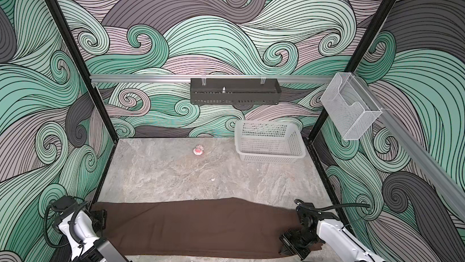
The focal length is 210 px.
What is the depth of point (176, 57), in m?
0.928
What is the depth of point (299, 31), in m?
0.852
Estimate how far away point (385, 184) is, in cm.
78.2
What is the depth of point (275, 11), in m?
0.797
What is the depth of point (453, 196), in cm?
54.0
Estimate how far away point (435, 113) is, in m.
0.614
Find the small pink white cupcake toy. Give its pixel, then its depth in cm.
(199, 150), 114.7 cm
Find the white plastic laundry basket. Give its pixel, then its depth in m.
(256, 141), 1.230 m
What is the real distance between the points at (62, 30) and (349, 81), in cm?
122.5
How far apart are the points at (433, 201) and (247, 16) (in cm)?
87.8
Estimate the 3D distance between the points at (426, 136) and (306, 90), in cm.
52.6
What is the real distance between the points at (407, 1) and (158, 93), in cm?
101.9
